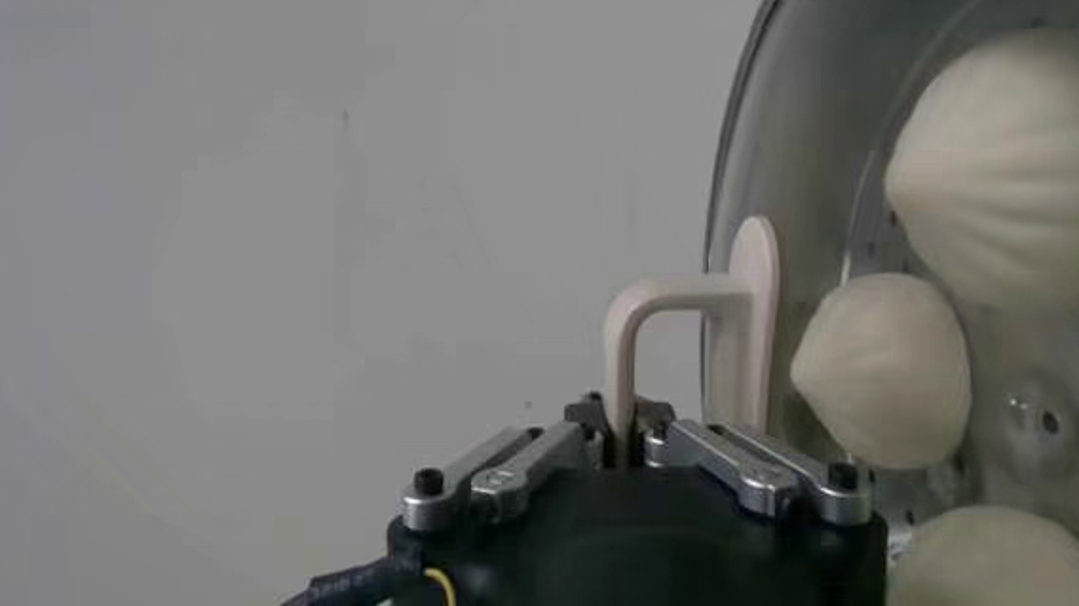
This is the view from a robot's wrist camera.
check: width of the steamed baozi at <878, 369> < 1 inch? Write 1 for yes and 0 for no.
0

